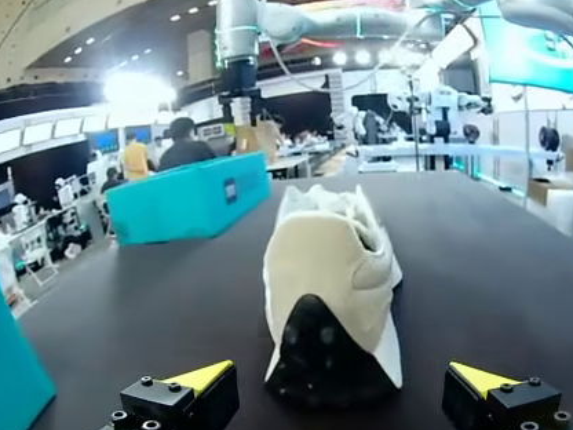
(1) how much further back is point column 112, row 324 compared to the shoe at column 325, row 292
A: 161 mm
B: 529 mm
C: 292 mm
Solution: A
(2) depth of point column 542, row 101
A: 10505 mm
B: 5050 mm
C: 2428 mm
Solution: C
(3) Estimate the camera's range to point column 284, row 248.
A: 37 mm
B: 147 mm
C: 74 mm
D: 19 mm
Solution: B
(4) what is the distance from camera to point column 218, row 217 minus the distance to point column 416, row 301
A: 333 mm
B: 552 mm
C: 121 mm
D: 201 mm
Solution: A
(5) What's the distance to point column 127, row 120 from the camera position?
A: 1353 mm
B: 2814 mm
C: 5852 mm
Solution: C
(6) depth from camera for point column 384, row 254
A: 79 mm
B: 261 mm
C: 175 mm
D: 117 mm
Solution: C
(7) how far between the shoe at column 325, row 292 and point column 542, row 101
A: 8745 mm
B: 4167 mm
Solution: B
